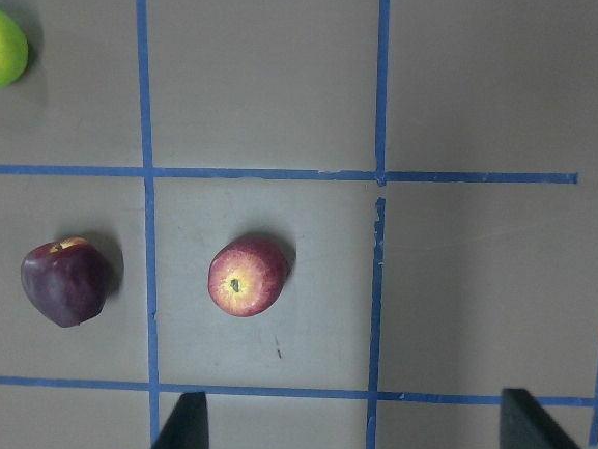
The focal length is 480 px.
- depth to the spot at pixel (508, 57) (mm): 454
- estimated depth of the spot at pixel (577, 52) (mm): 448
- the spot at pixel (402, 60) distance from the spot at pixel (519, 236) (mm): 212
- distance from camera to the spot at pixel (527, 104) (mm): 459
